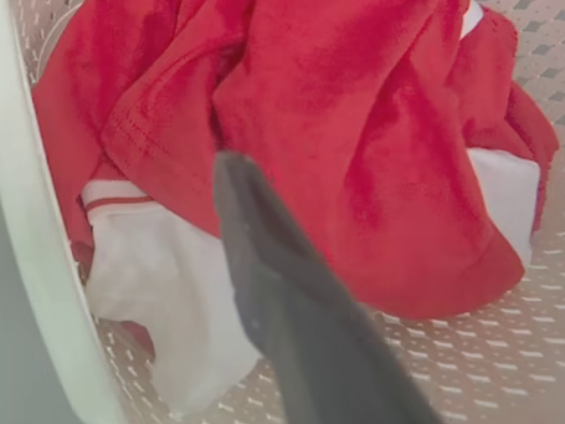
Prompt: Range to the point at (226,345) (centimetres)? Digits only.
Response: 24.1

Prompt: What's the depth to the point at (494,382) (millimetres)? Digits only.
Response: 263

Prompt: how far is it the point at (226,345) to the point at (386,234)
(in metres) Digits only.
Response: 0.077

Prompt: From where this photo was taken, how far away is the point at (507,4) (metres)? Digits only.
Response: 0.331

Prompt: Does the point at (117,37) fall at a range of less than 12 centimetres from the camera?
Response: no

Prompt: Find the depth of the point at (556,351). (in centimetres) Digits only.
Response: 27.9

